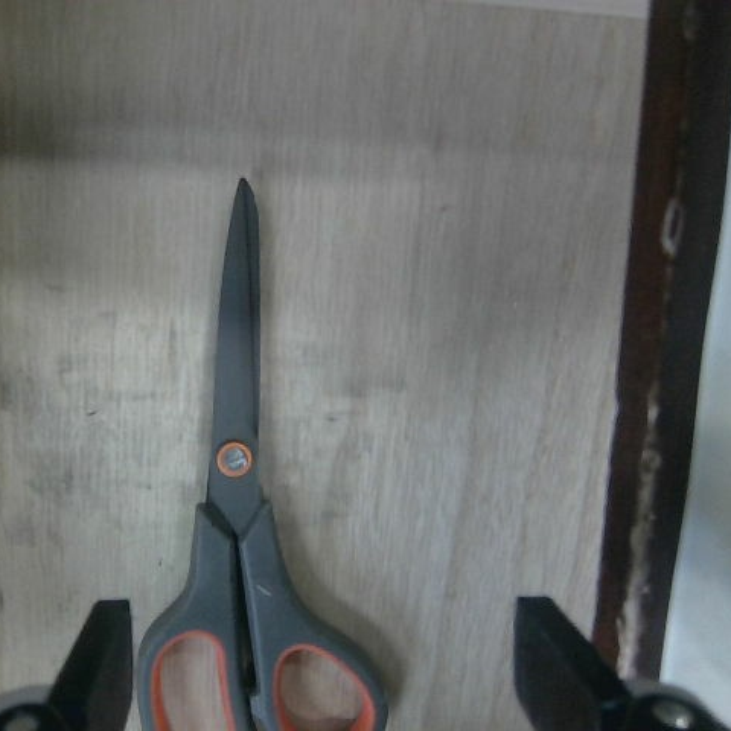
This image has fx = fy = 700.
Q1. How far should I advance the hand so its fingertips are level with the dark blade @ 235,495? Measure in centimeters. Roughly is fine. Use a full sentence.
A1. In the gripper's forward direction, the gap from the tips to the dark blade @ 235,495 measures 6 centimeters.

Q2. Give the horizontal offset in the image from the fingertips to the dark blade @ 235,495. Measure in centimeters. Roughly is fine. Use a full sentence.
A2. I need to move sideways to line up with the dark blade @ 235,495, and the move is 2 centimeters left.

